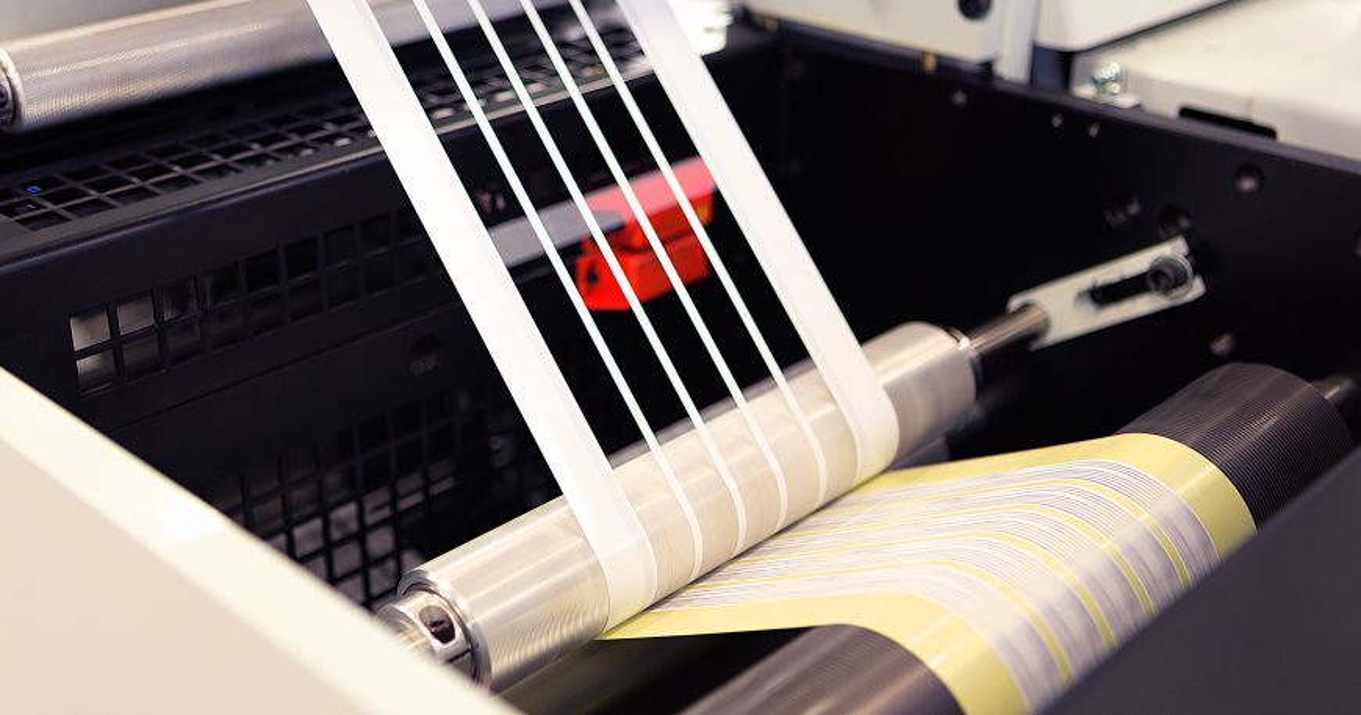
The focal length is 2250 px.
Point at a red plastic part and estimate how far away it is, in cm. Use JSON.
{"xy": [637, 240], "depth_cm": 138.6}
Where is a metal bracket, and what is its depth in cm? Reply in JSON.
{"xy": [1105, 313], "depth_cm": 140.8}
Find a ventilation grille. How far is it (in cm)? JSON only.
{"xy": [247, 299], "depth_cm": 123.4}
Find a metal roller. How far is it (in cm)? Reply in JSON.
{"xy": [562, 573], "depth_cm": 111.7}
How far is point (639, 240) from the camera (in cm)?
138.6
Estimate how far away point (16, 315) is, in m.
1.145
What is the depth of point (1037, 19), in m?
1.429
